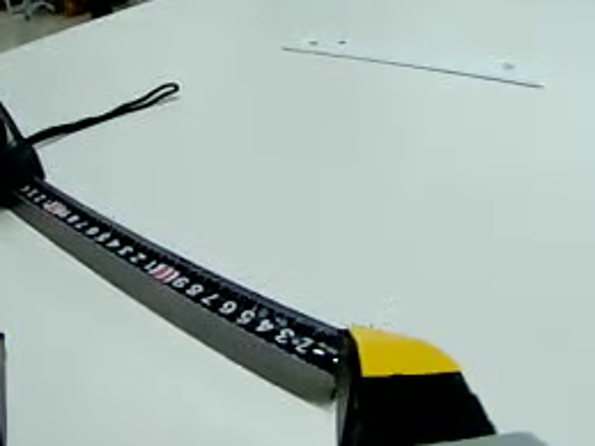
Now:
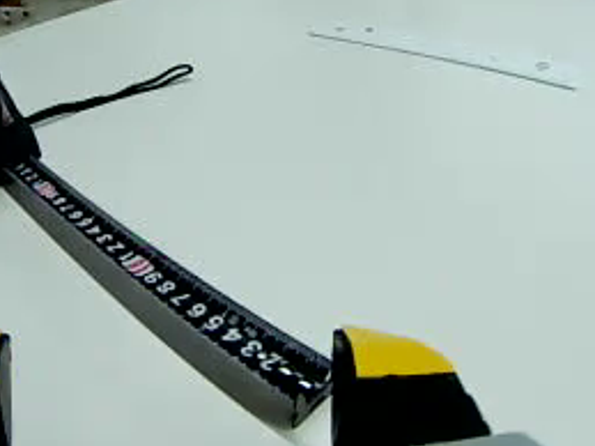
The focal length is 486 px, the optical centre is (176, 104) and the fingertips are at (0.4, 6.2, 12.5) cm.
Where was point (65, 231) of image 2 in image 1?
[83, 246]
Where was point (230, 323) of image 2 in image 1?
[261, 315]
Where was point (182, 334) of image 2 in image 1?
[215, 330]
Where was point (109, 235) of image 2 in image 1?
[129, 247]
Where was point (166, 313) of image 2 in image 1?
[198, 313]
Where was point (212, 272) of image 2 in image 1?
[231, 274]
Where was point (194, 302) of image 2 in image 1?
[223, 300]
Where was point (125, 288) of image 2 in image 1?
[152, 294]
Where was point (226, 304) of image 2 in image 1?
[254, 299]
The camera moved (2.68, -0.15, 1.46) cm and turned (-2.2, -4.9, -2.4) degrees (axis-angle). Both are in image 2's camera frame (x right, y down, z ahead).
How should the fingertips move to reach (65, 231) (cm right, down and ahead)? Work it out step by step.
In image 1: (83, 246)
Lens distortion: small
Without the rotation = (83, 246) rotated by (2.2, 4.9, 2.4) degrees = (121, 221)
Parallax in x = 121 − 65 = 56 px
Pixels from centre = 121 − 176 = -55 px
Depth = (focal length × move right − pixels from centre × move ahead) ÷ parallax = (486 × 2.68 − (-55) × 1.46) ÷ 56 = (1302.48 − (-80.3)) ÷ 56 = 1382.78 ÷ 56 = 24.7 cm
Right of the camera ≈ -5.9 cm
Down from the camera ≈ 6.7 cm
From the fingertips = (right, down, depth) − fingertips = (-5.9, 6.7, 24.7) − (0.4, 6.2, 12.5) = (-6.3, 0.5, 12.2) cm
If I closed now, would that point be between the fingertips? no
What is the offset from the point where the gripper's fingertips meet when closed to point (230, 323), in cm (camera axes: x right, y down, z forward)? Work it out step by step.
In image 1: (261, 315)
Lens distortion: large, but it has little effect on this depth
Without the rotation = (261, 315) rotated by (2.2, 4.9, 2.4) degrees = (294, 301)
Parallax in x = 294 − 230 = 64 px
Pixels from centre = 294 − 176 = 118 px
Depth = (focal length × move right − pixels from centre × move ahead) ÷ parallax = (486 × 2.68 − 118 × 1.46) ÷ 64 = (1302.48 − 172.28) ÷ 64 = 1130.2 ÷ 64 = 17.7 cm
Right of the camera ≈ 2.1 cm
Down from the camera ≈ 8.6 cm
From the fingertips = (right, down, depth) − fingertips = (2.1, 8.6, 17.7) − (0.4, 6.2, 12.5) = (1.7, 2.4, 5.2) cm
If I closed now, would that point be between the fingertips? no
